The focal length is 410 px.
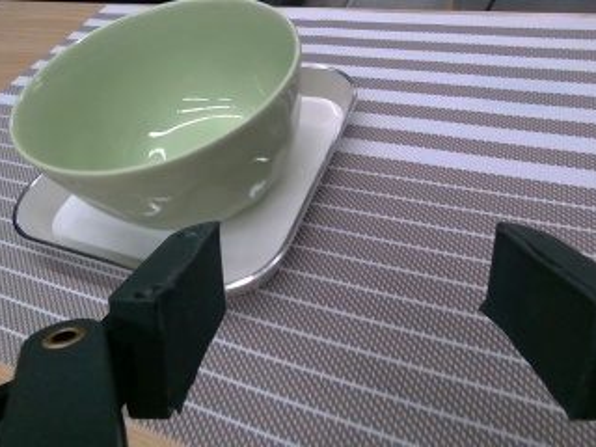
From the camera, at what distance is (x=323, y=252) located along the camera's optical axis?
7.24 inches

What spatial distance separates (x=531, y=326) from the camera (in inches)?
3.16

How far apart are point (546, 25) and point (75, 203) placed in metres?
0.31

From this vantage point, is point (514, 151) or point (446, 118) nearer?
point (514, 151)

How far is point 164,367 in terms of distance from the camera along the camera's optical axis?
2.79 inches

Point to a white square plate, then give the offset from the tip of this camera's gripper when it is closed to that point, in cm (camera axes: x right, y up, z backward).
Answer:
[308, 162], offset (-1.0, 3.9, -10.5)

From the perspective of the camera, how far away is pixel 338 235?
0.19 metres

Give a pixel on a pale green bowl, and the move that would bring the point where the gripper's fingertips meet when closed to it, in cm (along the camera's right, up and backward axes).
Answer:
(159, 103), offset (-9.6, 7.6, -12.8)

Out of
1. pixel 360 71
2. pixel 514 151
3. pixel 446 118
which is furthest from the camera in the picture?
pixel 360 71

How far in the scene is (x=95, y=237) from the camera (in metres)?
0.21

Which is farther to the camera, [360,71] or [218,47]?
[360,71]

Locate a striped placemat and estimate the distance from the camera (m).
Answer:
(509,140), 0.201 m

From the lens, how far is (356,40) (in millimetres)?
283

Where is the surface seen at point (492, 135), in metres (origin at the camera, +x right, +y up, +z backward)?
(0.102, 0.046, -0.205)

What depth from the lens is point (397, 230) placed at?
183 mm

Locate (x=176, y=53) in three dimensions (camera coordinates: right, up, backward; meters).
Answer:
(-0.067, 0.094, -0.226)

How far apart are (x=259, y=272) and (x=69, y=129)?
0.12 meters

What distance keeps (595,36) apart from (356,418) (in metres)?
0.26

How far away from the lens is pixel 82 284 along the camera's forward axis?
0.20m
